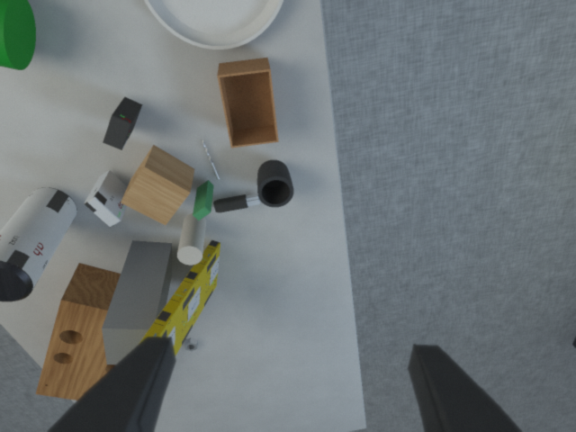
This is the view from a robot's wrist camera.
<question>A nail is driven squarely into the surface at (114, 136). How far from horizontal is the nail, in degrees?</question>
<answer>90 degrees</answer>
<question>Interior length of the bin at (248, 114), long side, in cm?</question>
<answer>7.0 centimetres</answer>
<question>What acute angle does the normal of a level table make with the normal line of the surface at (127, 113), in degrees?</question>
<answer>90 degrees</answer>
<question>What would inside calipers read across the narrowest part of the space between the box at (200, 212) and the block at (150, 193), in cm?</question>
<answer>1.5 centimetres</answer>
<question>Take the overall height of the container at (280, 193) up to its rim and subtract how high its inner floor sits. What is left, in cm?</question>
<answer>3.6 centimetres</answer>
